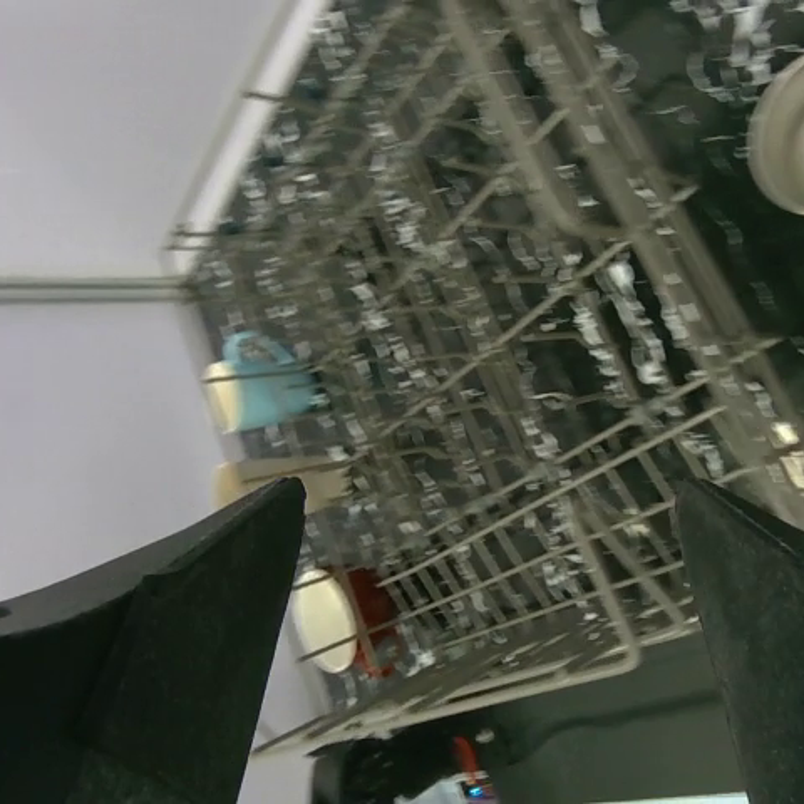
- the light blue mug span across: 11.3 cm
